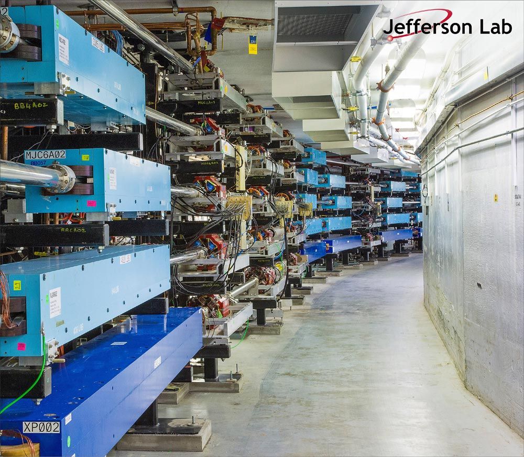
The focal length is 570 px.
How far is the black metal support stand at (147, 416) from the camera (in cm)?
386.5
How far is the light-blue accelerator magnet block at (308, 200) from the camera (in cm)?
1028.9
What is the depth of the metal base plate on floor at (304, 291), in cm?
1030.9
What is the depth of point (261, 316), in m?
7.363
